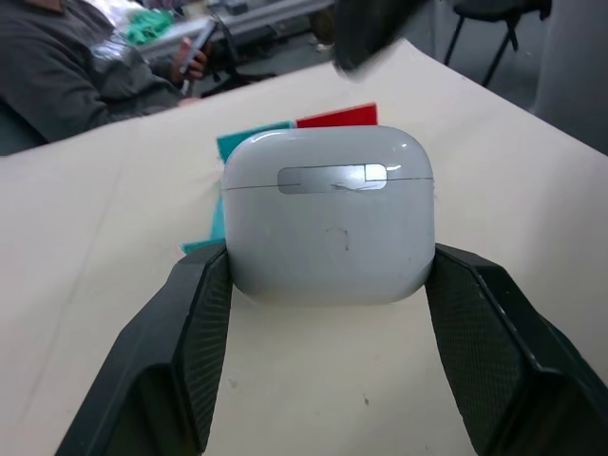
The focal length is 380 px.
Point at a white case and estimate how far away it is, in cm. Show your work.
Position in the image: (327, 214)
Opposite edges: (224, 217), (433, 214)
Apparent size = √((433 − 224)² + (217 − 214)²) = 209 px
Physical size ≈ 5.2 cm
Depth = focal length × physical size ÷ apparent size = 380 × 5.2 ÷ 209 = 9.5 cm
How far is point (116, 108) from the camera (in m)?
0.834
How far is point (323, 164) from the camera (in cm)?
8.8
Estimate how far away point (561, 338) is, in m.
0.061
